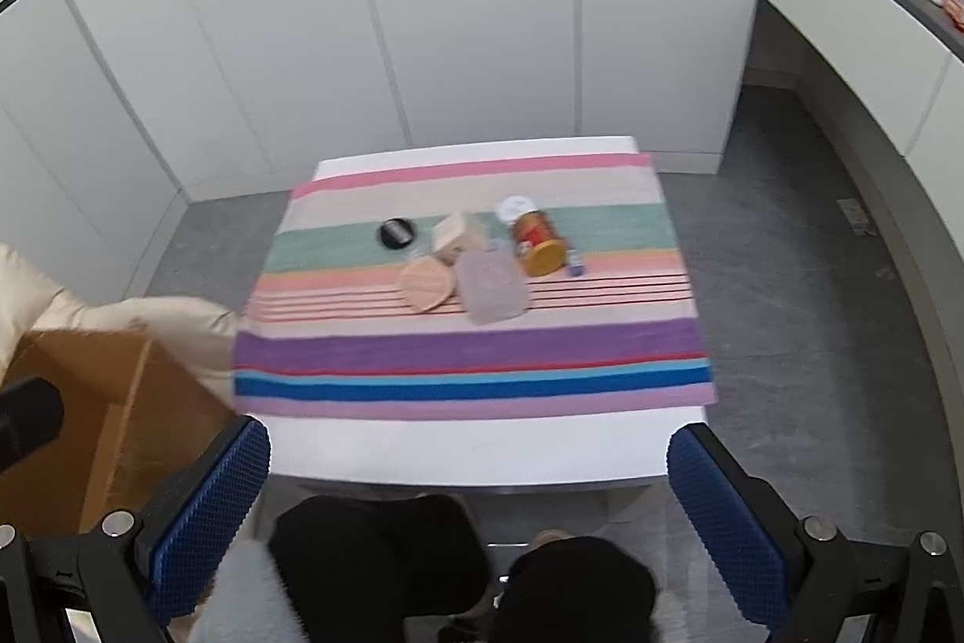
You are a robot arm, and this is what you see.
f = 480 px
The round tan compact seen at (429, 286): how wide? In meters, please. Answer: 0.073 m.
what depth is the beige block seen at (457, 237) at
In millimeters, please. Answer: 583 mm.
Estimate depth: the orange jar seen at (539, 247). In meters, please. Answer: 0.571 m.
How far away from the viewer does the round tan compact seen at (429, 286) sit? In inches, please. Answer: 23.6 in.
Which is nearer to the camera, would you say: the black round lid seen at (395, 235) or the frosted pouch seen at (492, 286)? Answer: The frosted pouch.
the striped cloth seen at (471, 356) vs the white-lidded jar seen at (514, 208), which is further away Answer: The white-lidded jar.
